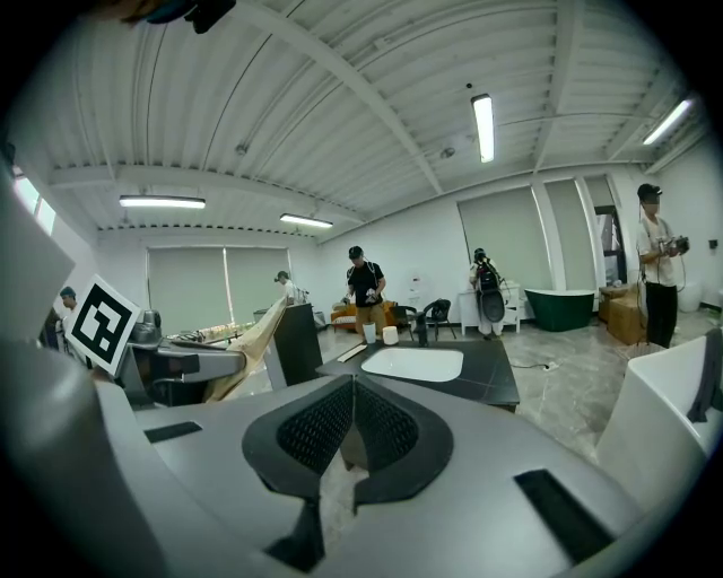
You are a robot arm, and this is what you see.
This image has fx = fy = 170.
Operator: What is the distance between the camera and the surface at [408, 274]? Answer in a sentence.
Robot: It's roughly 3.52 m from the lens.
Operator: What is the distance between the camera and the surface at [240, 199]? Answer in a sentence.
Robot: It's roughly 2.23 m from the lens.
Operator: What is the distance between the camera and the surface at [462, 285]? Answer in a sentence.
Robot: It's roughly 2.97 m from the lens.
